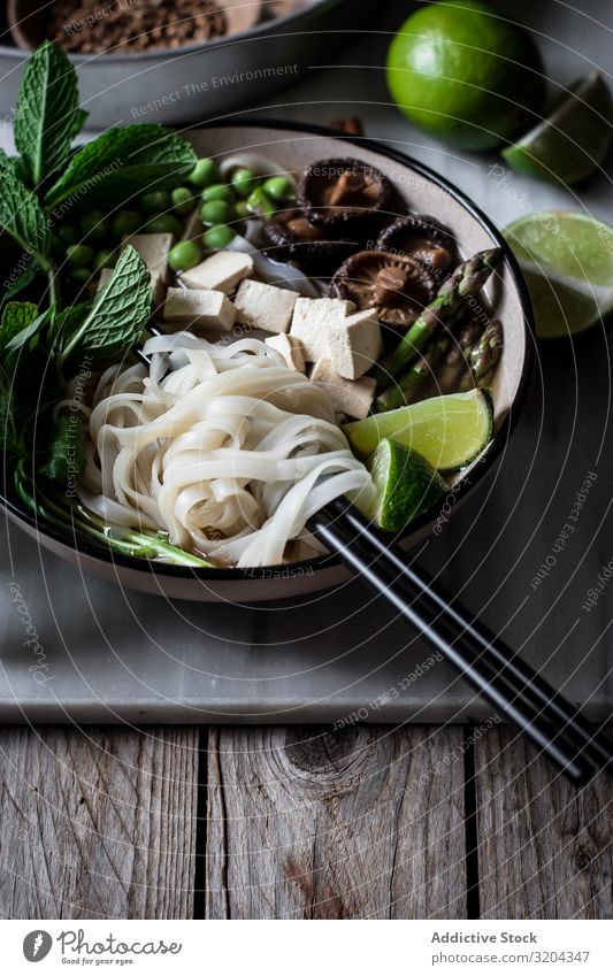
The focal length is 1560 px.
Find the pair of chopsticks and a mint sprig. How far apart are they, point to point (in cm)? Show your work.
Pair of chopsticks: pixel (461, 638), depth ≈ 46.2 cm
Mint sprig: pixel (47, 113), depth ≈ 55.0 cm
Gap across the image ≈ 22.4 cm
Depth gap = 55.0 − 46.2 = 8.8 cm
Distance = √(gap across the image² + depth gap²) = √(22.4² + 8.8²) = 24.1 cm
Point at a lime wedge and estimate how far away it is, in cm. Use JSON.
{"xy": [431, 429], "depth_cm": 52.0}
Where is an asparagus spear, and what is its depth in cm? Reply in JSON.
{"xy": [441, 310], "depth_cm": 54.8}
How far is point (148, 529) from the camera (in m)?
0.514
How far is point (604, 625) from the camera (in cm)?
53.4
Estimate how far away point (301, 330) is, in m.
0.544
